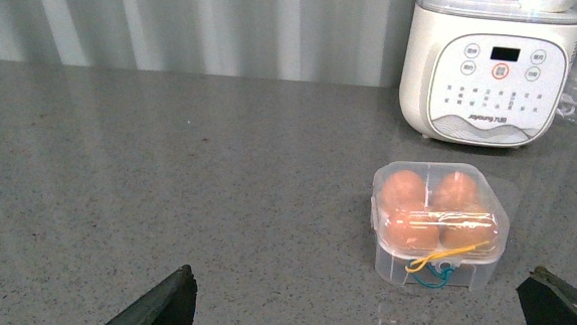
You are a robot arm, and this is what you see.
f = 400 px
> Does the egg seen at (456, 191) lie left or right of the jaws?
Right!
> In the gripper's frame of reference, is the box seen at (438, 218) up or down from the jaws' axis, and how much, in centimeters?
The up/down move of the end effector in its own frame that lines it up with the box seen at (438, 218) is 9.5 centimeters down.
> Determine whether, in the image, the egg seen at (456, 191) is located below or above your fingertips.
The egg seen at (456, 191) appears above the fingertips in the image.
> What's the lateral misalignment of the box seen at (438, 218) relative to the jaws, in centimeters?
From here, 7.9 centimeters right.
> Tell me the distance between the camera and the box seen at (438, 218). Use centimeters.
Maybe 30.0 centimeters.
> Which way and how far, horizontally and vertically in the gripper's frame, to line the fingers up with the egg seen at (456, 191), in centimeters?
The gripper should go 10.7 centimeters right and 9.8 centimeters down.
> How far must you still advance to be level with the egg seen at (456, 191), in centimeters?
22.1 centimeters along the approach axis.
